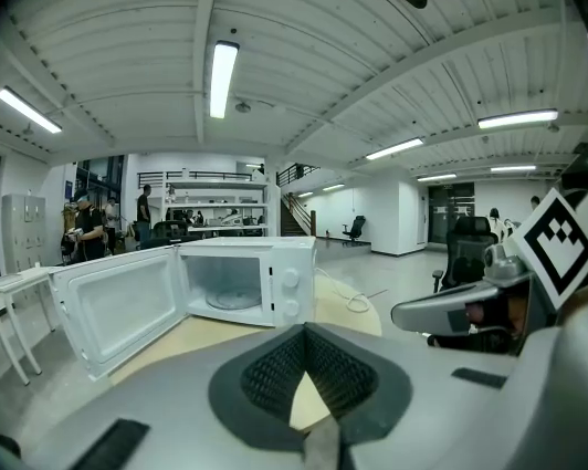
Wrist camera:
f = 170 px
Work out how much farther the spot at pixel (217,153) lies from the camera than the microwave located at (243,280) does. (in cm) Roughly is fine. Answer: around 257 cm
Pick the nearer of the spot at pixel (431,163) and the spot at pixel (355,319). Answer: the spot at pixel (355,319)
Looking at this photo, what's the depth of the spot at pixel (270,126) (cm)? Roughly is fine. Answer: around 284 cm
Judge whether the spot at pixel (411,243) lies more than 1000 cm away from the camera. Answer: no
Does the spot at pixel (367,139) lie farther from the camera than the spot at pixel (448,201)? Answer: no
